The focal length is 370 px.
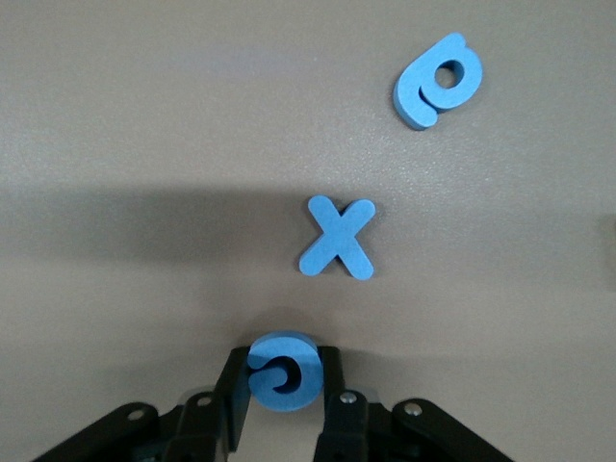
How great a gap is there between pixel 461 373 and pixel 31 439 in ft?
0.607

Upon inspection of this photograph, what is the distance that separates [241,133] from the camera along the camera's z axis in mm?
146

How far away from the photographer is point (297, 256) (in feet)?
0.494

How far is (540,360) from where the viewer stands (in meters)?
0.154

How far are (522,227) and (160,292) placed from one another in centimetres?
14.9

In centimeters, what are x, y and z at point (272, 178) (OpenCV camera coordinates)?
(-1.5, -2.1, 14.8)

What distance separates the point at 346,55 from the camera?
0.143m

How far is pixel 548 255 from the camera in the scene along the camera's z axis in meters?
0.150

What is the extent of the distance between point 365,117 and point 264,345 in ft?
0.320

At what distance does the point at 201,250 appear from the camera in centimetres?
15.0

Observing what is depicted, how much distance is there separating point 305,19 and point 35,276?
15.0 cm

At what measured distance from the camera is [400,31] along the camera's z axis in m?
0.142

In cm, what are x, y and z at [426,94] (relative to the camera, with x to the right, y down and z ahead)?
(4.3, -5.1, 13.8)

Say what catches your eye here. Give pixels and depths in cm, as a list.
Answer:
- round blue letter (284,374): 14.7 cm

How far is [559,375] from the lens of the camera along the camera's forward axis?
0.506 ft
